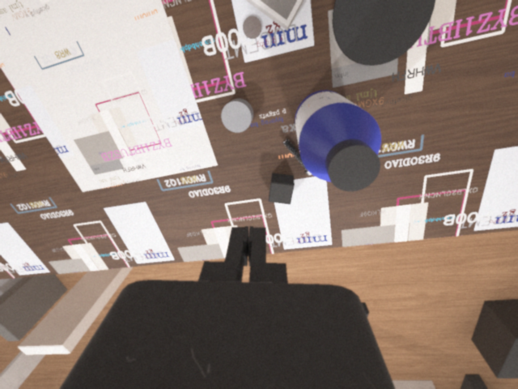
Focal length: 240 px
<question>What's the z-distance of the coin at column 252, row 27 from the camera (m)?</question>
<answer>Roughly 0.231 m.</answer>
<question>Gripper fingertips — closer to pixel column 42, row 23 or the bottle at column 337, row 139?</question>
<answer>The bottle at column 337, row 139.</answer>
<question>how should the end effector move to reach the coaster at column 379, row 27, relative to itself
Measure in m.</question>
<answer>Right 0.114 m / up 0.136 m / forward 0.138 m.</answer>
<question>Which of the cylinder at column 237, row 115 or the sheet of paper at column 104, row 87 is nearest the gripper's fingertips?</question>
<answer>The cylinder.</answer>
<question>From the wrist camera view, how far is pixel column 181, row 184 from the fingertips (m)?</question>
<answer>Roughly 0.192 m.</answer>
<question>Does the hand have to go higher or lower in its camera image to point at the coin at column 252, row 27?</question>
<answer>Up.</answer>
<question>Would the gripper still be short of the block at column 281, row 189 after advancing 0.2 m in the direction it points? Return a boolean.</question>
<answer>False</answer>
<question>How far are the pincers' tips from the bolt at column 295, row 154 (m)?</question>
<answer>Roughly 0.146 m.</answer>
